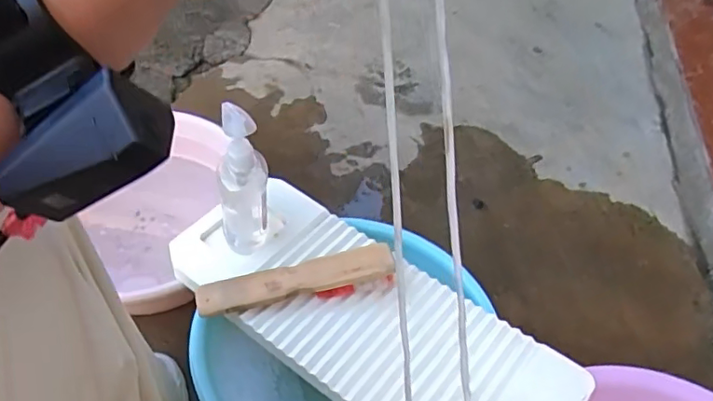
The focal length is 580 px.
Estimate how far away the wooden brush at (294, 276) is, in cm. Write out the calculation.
Edge pixels: (197, 308), (394, 260)
Physical size across the line of sight ≈ 21.9 cm
Size in the image = √((394 - 197)² + (308 - 260)²) = 203 px
Depth = focal length · physical size / size in the image = 580 · 21.9 / 203 = 62.6 cm
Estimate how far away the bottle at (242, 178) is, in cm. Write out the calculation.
Edge pixels: (242, 108), (241, 254)
Physical size across the line of sight ≈ 15.7 cm
Size in the image = √((242 - 241)² + (254 - 108)²) = 146 px
Depth = focal length · physical size / size in the image = 580 · 15.7 / 146 = 62.4 cm
